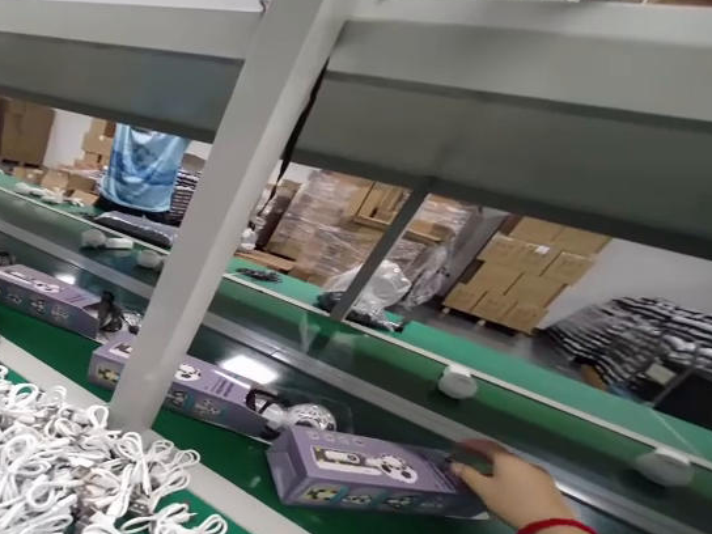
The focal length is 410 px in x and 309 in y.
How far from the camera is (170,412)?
43.0 cm

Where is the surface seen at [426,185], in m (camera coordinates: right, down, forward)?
(0.138, -0.237, 1.095)

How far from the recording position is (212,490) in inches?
13.02

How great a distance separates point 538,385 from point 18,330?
4.003 feet

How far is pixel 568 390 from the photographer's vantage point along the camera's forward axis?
1265 mm

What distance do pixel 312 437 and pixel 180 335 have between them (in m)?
0.207

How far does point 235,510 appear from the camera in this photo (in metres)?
0.322

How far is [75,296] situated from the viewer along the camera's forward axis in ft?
1.753

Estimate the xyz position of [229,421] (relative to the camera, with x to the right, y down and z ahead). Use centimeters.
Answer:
(-13.8, 23.5, 43.4)

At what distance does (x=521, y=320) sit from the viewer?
581.0 cm

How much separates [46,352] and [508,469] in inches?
24.83

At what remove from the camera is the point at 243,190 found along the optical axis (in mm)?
304

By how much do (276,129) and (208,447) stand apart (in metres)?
0.455

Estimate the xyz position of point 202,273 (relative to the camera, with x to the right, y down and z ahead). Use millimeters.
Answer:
(-118, 4, 310)

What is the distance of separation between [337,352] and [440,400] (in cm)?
34.7

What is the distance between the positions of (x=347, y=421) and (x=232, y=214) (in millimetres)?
369

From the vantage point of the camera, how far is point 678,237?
95.4 cm

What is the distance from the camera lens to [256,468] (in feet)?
1.493
